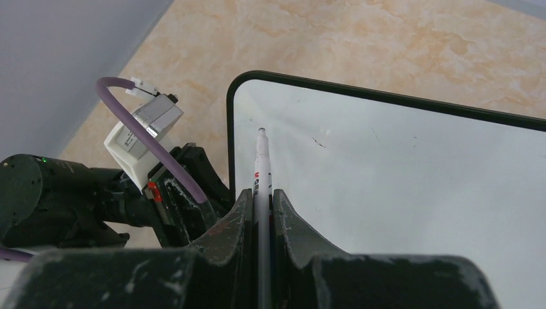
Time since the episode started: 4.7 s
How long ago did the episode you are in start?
4.7 seconds ago
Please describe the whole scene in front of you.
A white board with a dark border and a rounded corner lies on a tan, mottled surface, and there are a few small marks on it. My black gripper fingers come in from the bottom, holding a slim white pen-like object. On the left is black robotic equipment with a white box-shaped part and a purple cable, and a plain grey area fills the upper left corner.
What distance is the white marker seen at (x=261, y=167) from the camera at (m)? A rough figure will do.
Around 0.15 m.
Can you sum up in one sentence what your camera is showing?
My black gripper is holding a slim white pen-like object over a white board with a dark rounded border, with another piece of robotic equipment on the left.
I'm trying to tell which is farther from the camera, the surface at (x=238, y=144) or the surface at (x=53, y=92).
The surface at (x=53, y=92).
